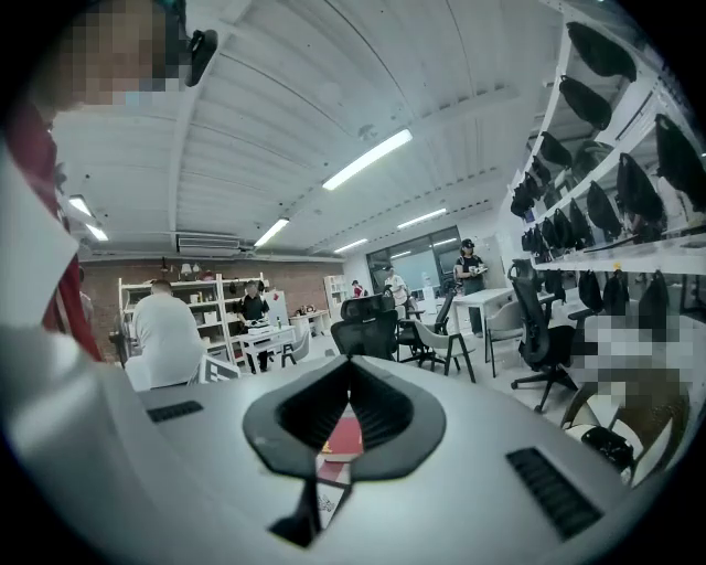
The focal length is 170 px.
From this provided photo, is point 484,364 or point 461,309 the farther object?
point 461,309

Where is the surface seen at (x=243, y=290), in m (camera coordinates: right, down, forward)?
(-2.569, 0.338, 3.473)

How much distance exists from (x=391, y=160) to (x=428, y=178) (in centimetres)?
96.3

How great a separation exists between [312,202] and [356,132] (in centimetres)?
130.8

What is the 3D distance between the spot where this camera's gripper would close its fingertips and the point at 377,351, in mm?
1296

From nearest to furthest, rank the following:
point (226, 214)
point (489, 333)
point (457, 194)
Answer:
point (489, 333)
point (226, 214)
point (457, 194)

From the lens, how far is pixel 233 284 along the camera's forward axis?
3.13 metres

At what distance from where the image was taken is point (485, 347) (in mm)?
1540

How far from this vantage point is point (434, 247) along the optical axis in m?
4.52

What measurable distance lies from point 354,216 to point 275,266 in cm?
265.4

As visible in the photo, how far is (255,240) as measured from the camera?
12.765ft

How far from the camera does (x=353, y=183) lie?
256.8 cm

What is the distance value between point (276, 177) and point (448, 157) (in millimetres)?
2618

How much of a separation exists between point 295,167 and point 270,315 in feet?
10.51

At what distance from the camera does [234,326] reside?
312.5 cm

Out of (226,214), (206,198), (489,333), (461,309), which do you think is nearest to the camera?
(489,333)

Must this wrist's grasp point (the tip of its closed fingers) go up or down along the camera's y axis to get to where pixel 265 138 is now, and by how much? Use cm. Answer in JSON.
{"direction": "up", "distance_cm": 154.5}

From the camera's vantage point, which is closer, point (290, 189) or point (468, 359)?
point (468, 359)

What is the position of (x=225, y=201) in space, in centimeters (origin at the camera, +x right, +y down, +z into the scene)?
(-205.3, -120.7, 216.0)

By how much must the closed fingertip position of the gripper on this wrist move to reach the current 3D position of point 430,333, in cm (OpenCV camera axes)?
(70.2, 46.3, 126.2)

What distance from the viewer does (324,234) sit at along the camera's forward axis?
4584 mm

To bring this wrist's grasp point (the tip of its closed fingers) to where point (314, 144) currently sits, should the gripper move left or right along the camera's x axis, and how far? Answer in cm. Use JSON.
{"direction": "left", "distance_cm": 44.1}

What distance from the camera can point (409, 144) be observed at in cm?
181.3

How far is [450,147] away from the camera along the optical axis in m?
1.85

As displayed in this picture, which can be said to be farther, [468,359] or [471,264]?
[471,264]

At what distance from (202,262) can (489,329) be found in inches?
212.63

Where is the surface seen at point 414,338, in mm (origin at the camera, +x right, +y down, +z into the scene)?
(735, 746, 1869)
